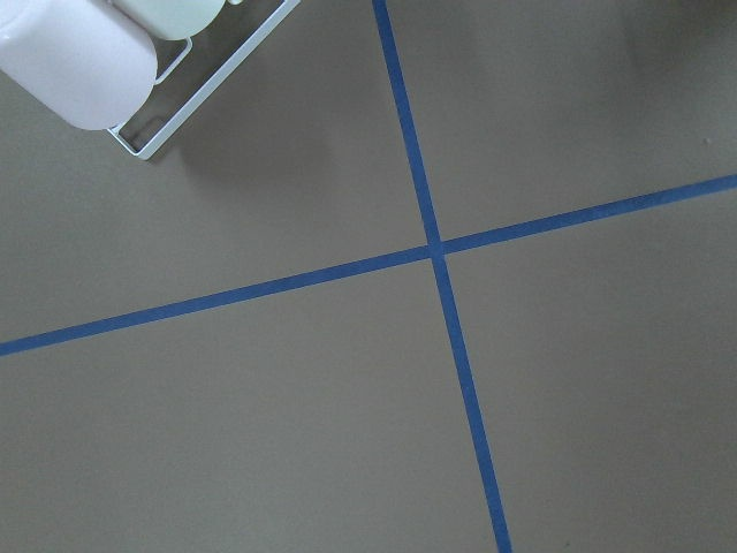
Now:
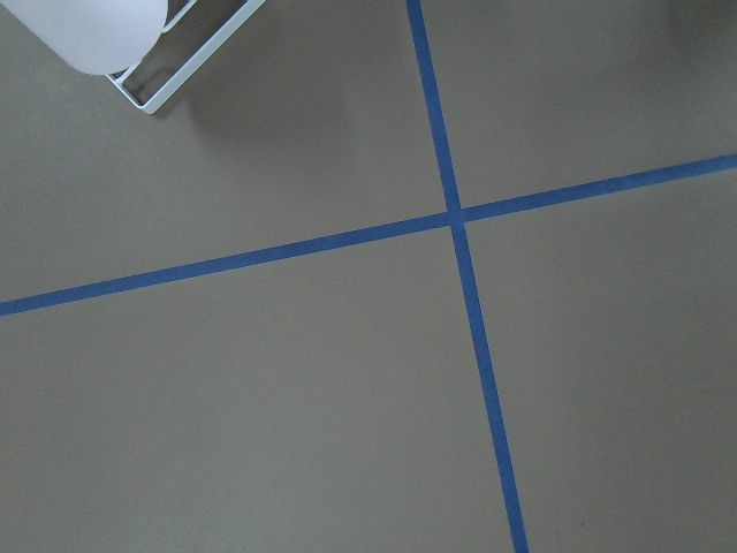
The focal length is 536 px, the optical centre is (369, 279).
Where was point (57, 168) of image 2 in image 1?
[58, 213]
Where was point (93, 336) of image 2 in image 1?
[94, 372]
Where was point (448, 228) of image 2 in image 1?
[429, 260]
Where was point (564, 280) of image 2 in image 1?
[542, 307]
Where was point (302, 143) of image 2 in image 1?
[288, 183]
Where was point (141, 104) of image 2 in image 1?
[136, 151]
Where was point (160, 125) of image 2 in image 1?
[154, 170]
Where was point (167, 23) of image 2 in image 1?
[158, 77]
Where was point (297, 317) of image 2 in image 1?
[288, 349]
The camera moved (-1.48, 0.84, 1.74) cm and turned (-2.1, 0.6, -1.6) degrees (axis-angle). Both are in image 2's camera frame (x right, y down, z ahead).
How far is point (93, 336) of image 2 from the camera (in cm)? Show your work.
In image 1: (94, 372)
Lens distortion: small
Without the rotation = (94, 372) rotated by (2.1, -0.6, 1.6) degrees = (86, 345)
Disparity in y = 345 - 336 = 9 px, too small to triangulate
Depth: about 39.7 cm
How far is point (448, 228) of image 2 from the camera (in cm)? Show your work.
In image 1: (429, 260)
Lens distortion: small
Without the rotation = (429, 260) rotated by (2.1, -0.6, 1.6) degrees = (424, 242)
Disparity in x = 424 - 448 = -24 px
Pixels from centre = 424 - 369 = 55 px
Depth = (focal length * move right - pixels from centre * move ahead) / disparity = (536 * (-1.48) - 55 * 1.74) / (-24) = (-793.28 - 95.7) / (-24) = -888.98 / (-24) = 37.0 cm
